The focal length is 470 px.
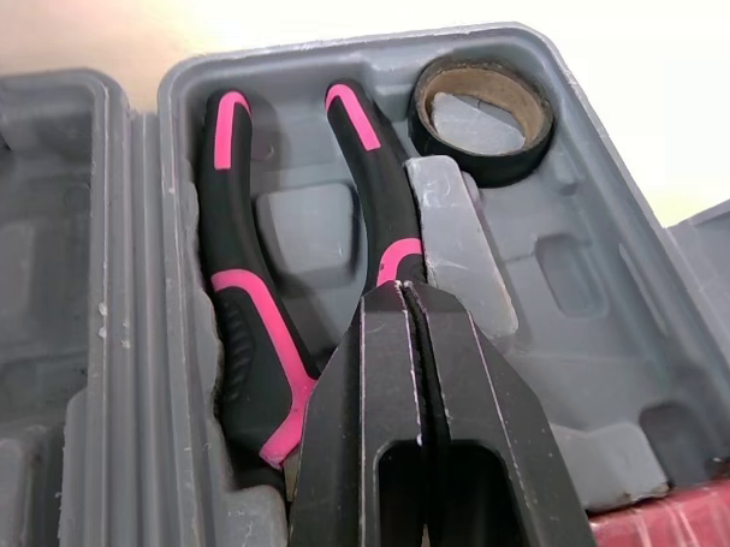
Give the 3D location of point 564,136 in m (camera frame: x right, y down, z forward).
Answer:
(0.053, -0.036, 0.125)

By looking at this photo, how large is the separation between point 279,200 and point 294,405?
2.02 inches

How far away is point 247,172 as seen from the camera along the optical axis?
11.6 centimetres

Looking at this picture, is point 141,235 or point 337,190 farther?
point 337,190

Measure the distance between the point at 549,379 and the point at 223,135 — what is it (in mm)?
95

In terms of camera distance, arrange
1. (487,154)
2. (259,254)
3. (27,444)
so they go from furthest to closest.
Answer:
(487,154) → (259,254) → (27,444)

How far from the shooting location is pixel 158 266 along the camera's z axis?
9.3 cm

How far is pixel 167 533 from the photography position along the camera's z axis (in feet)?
0.241

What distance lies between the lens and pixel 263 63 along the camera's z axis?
4.89 inches

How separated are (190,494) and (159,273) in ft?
0.135

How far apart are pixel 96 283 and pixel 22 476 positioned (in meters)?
0.035

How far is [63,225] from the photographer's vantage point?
113mm

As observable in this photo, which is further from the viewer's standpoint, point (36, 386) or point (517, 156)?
point (517, 156)

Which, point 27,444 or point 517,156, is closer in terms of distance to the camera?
point 27,444

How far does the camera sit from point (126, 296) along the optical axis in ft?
0.290

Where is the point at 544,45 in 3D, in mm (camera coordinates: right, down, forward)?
(49, -62, 129)

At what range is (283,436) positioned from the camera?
0.085 metres

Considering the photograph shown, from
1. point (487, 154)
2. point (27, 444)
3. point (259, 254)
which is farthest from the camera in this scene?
point (487, 154)

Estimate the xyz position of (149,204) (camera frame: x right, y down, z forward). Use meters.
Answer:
(-0.045, -0.014, 0.098)

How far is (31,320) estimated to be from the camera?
0.103 m

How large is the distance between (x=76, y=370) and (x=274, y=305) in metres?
0.045

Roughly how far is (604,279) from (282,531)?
90 millimetres

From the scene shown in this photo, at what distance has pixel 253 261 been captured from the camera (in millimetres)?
103
